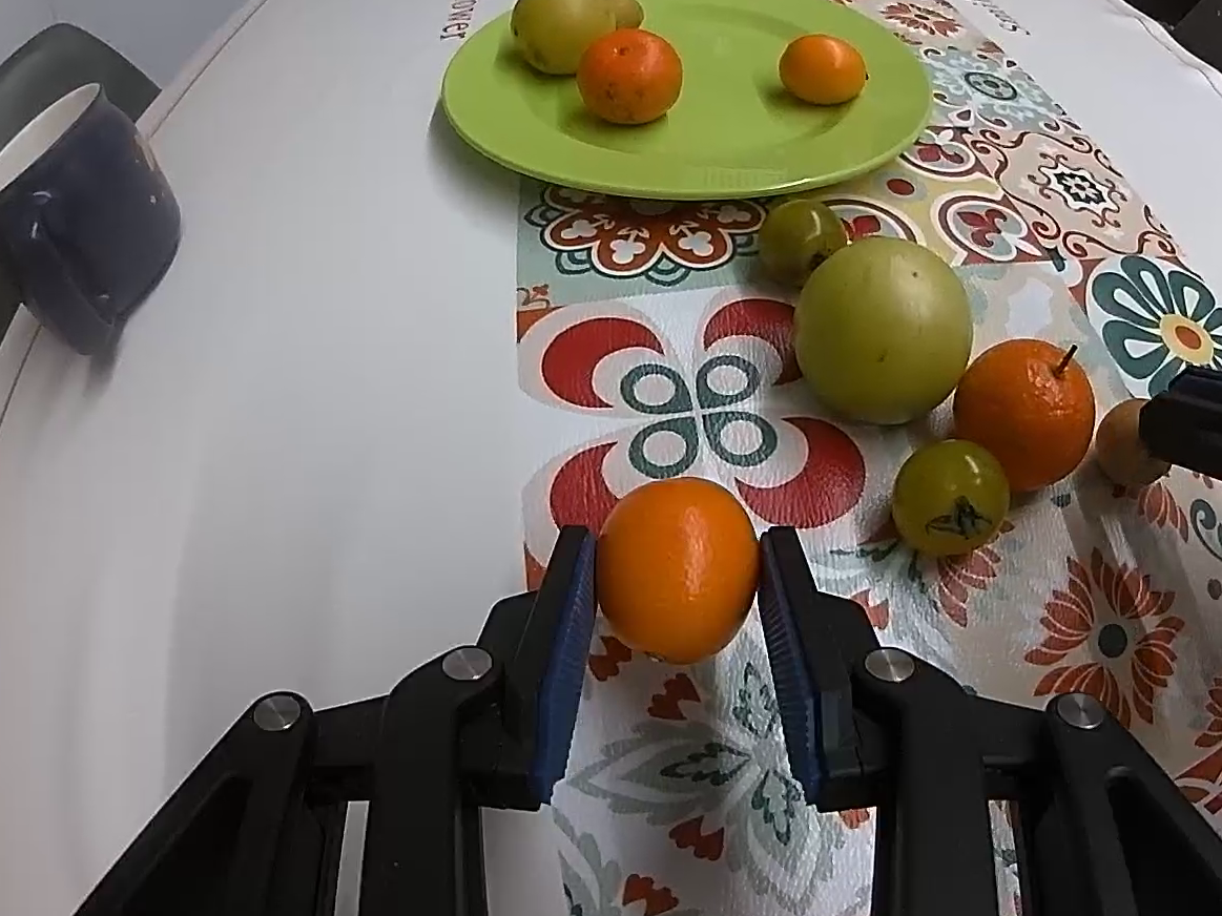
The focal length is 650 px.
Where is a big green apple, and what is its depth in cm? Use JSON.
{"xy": [885, 330], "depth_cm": 14.7}
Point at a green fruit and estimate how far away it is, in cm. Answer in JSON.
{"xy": [559, 22], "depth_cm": 24.3}
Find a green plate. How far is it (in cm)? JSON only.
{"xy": [738, 130], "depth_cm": 24.7}
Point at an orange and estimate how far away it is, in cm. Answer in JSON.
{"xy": [680, 582], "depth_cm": 10.1}
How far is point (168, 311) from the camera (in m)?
0.200
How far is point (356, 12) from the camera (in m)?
0.366
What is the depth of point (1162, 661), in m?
0.128
